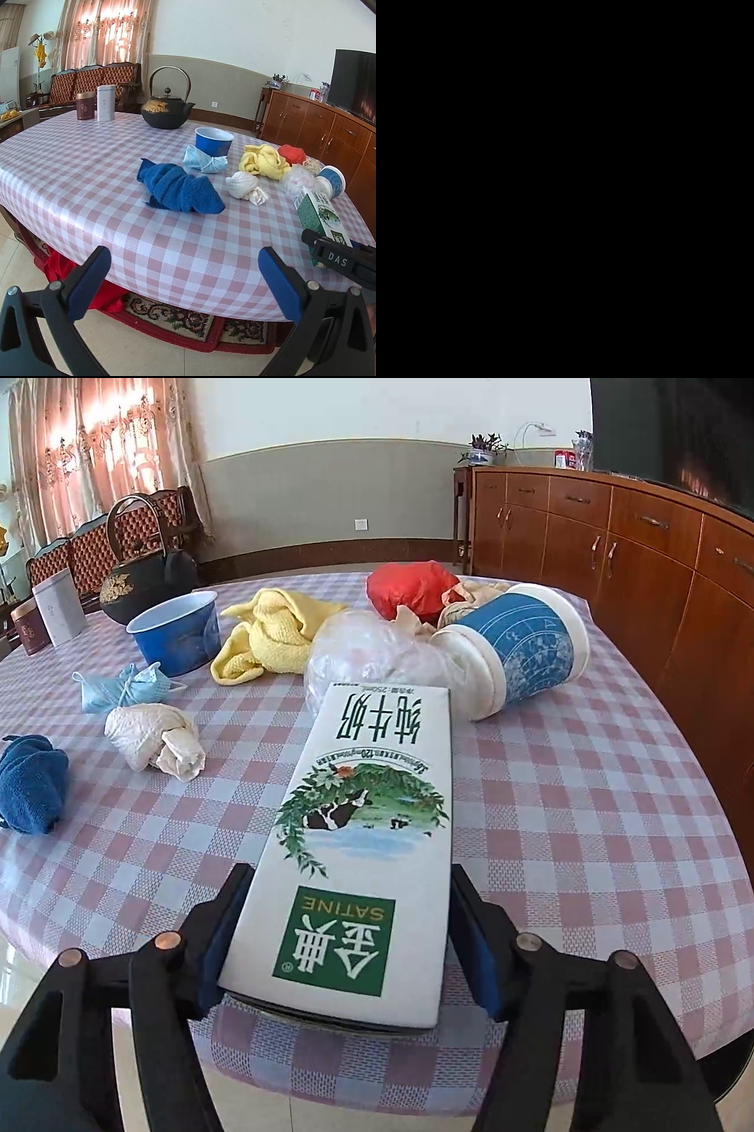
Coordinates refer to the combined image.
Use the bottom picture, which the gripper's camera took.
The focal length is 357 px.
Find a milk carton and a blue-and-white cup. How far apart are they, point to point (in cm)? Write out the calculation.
Milk carton: pixel (358, 842), depth ≈ 9.8 cm
Blue-and-white cup: pixel (522, 650), depth ≈ 15.7 cm
Offset across the image ≈ 11.9 cm
Depth offset = 15.7 - 9.8 = 5.9 cm
Straight-line distance = √(offset across the image² + depth offset²) = √(11.9² + 5.9²) = 13.3 cm
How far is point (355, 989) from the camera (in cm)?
7.0
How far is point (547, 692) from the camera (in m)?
0.21
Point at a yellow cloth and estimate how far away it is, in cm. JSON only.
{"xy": [272, 633], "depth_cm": 21.1}
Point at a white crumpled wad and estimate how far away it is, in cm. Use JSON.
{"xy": [153, 740], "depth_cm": 16.5}
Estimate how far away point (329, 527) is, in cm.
204.2
